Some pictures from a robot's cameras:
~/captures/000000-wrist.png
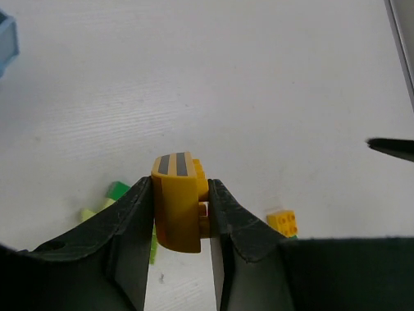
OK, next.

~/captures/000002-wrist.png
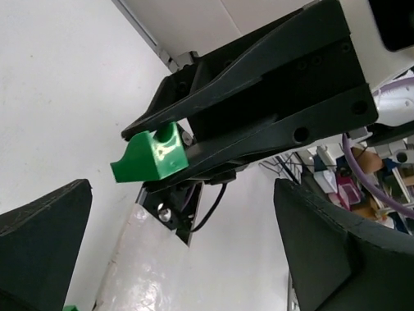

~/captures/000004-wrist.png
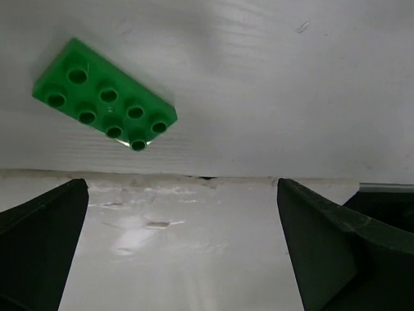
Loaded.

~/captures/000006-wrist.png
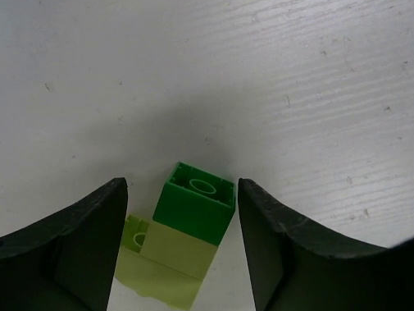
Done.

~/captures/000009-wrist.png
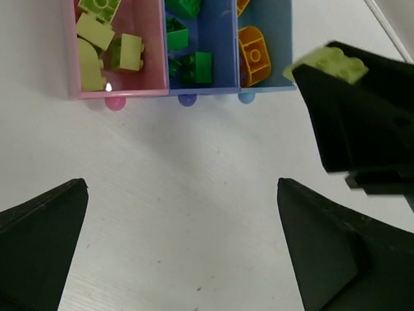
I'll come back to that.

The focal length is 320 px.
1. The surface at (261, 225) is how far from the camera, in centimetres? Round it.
roughly 44cm
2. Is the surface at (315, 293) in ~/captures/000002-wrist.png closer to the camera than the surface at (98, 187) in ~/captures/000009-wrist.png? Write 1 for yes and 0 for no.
1
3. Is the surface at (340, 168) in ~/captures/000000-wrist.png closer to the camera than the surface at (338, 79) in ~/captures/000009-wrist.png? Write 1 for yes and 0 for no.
0
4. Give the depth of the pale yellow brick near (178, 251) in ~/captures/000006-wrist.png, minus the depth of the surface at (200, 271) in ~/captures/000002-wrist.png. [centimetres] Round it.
-40cm
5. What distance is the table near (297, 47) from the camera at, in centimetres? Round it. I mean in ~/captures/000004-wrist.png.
roughly 16cm
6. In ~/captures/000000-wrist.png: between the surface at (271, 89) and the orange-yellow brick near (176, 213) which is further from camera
the surface at (271, 89)
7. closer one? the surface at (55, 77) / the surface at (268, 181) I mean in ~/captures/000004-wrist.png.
the surface at (55, 77)
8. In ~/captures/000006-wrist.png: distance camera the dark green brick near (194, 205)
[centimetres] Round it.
roughly 13cm
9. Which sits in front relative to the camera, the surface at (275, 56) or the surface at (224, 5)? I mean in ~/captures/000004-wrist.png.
the surface at (224, 5)
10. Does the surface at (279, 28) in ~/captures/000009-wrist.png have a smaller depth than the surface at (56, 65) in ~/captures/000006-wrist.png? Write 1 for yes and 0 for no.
0
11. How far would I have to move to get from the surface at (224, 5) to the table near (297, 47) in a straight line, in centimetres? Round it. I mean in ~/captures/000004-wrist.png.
roughly 5cm
